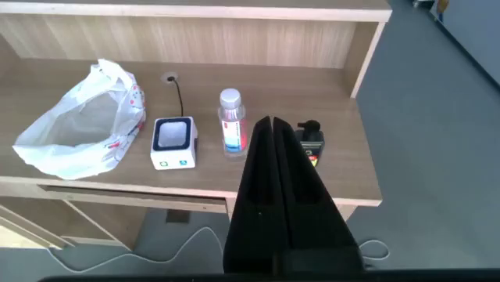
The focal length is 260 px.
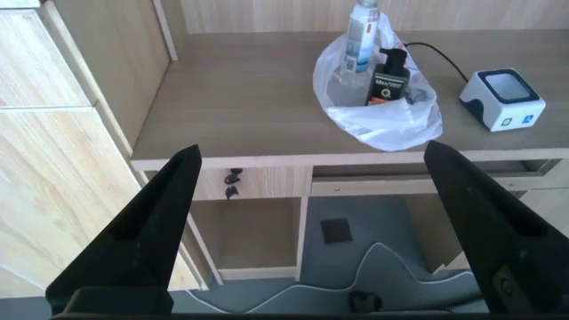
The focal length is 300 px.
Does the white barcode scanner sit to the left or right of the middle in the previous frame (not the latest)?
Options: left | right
left
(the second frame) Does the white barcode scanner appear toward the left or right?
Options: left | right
right
